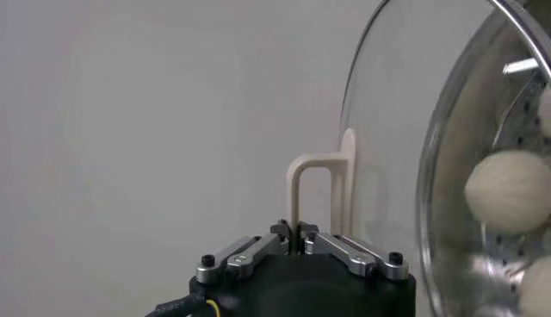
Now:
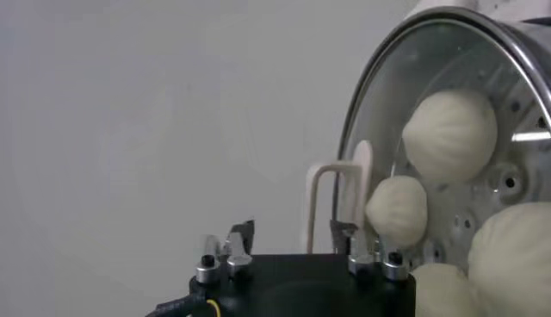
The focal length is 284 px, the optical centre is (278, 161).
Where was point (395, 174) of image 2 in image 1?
[505, 149]
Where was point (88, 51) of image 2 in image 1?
[164, 19]
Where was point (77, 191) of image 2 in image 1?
[150, 156]
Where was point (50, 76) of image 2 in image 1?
[129, 44]
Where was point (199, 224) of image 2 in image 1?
[263, 196]
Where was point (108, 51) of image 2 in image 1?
[182, 18]
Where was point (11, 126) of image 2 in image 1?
[95, 91]
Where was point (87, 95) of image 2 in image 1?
[162, 62]
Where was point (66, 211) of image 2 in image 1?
[140, 175]
